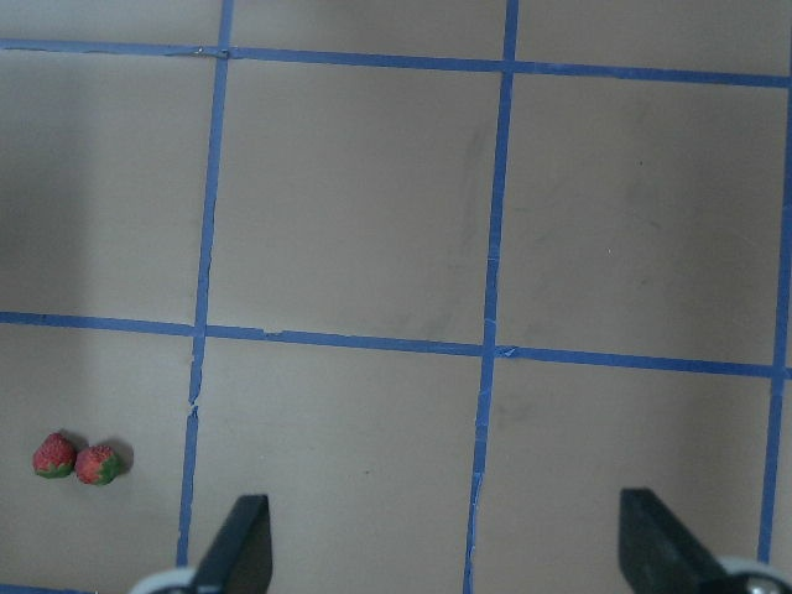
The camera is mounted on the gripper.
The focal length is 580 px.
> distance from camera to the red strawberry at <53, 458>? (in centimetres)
46.6 cm
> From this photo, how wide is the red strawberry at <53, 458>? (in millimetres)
32 mm
